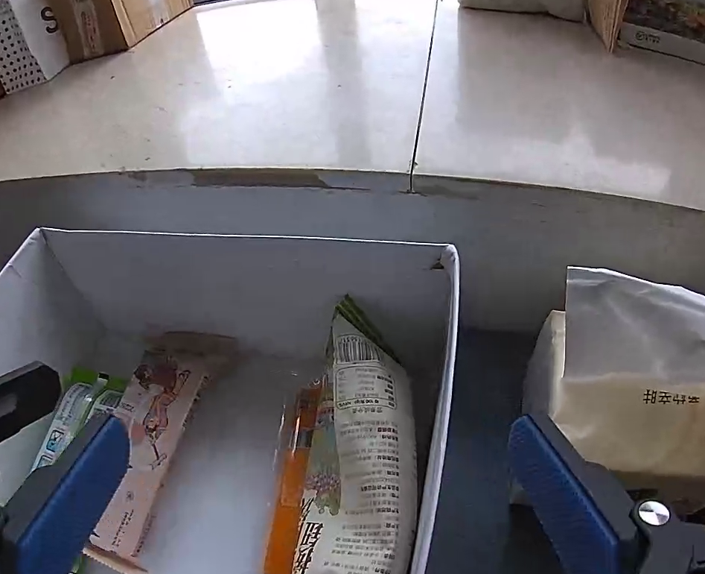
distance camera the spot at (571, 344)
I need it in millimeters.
Roughly 198mm from the viewpoint.
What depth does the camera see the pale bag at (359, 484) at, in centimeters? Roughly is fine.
20cm from the camera.
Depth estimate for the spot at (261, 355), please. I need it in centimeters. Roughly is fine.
Somewhere near 32cm.
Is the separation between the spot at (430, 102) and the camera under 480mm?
Yes.
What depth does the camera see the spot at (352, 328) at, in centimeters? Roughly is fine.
About 25cm.
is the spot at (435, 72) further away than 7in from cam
Yes.
